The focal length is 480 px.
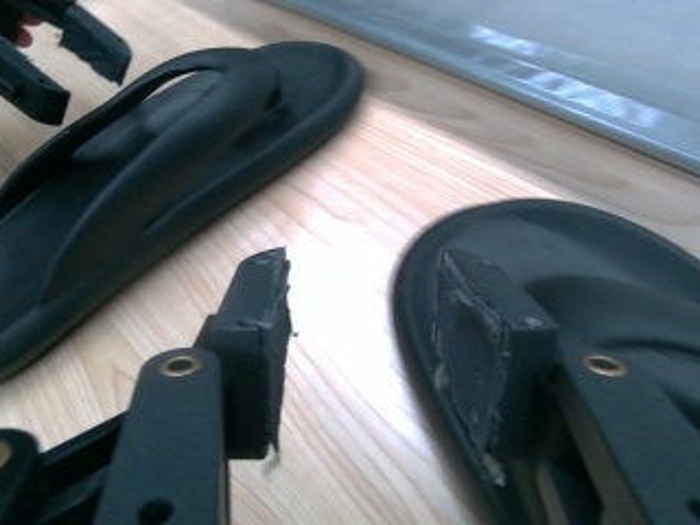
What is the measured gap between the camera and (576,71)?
25.9 cm

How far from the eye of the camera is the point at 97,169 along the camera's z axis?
24.7 cm

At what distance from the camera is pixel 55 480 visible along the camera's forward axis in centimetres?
5.9

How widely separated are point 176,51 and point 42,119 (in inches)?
7.25

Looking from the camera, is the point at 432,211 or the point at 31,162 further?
the point at 31,162

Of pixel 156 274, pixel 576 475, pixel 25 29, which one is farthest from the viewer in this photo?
pixel 25 29

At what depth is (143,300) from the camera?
0.764 feet

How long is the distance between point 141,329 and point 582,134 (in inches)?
9.32

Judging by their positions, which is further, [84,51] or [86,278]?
[84,51]

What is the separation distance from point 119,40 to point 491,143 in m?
0.208

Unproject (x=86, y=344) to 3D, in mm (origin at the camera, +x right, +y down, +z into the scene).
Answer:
(-128, 40, 224)

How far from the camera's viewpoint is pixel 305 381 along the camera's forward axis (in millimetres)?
194

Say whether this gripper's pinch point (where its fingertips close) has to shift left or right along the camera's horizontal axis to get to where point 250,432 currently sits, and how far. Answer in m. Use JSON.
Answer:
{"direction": "left", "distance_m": 0.019}

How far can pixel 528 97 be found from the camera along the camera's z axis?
0.835 feet

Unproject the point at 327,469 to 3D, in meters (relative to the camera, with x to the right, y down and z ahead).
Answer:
(-0.009, 0.075, 0.173)

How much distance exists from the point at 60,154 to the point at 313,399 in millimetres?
200

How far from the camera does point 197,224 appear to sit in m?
0.239

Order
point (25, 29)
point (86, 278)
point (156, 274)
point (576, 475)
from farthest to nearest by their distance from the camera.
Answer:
point (25, 29)
point (156, 274)
point (86, 278)
point (576, 475)

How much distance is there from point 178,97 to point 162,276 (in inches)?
3.86

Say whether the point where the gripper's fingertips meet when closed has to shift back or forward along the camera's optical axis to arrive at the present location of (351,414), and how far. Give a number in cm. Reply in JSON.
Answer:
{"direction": "forward", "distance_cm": 7.0}

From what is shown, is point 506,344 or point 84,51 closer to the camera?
point 506,344

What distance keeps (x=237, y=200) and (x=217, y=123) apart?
4.4 cm

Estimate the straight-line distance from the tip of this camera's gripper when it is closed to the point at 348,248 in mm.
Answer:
116

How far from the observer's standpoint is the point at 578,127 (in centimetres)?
24.3

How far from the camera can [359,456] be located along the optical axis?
17.4 cm

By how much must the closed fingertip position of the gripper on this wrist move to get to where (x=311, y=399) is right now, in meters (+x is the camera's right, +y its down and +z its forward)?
(-0.018, 0.048, 0.076)

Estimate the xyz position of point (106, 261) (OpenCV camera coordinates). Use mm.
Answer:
(-114, 0, 217)
